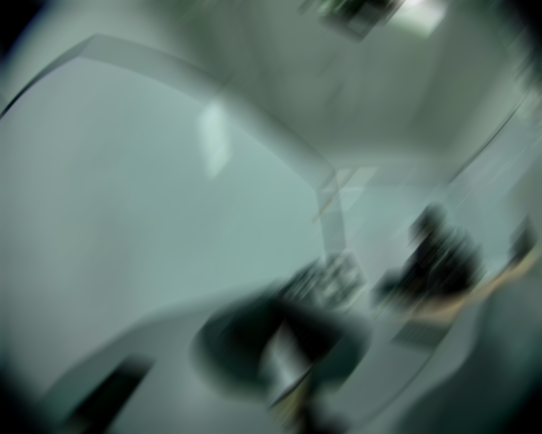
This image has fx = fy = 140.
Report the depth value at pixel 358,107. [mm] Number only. 1777
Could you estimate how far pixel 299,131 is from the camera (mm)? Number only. 2210
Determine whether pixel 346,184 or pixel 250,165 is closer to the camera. pixel 250,165
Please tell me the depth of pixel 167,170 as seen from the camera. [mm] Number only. 211
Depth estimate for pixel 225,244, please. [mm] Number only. 261
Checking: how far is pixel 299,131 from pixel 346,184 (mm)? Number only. 1279
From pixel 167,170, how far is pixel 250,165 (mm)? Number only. 213
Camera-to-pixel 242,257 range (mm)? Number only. 278
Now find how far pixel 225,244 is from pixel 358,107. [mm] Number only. 2939
